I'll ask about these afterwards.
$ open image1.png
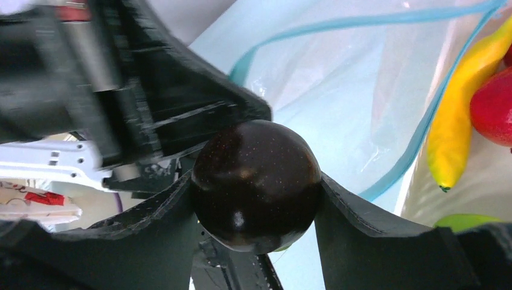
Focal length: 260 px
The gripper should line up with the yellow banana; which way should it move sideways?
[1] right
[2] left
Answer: 1
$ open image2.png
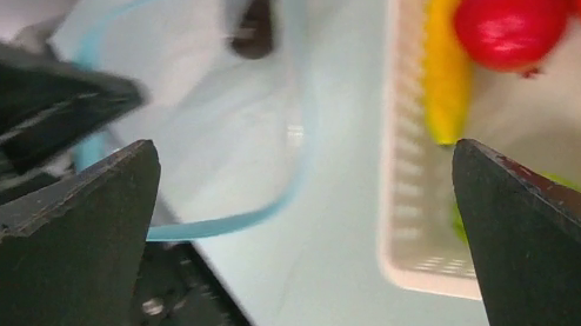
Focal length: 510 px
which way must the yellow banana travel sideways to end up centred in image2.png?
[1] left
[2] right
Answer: 1
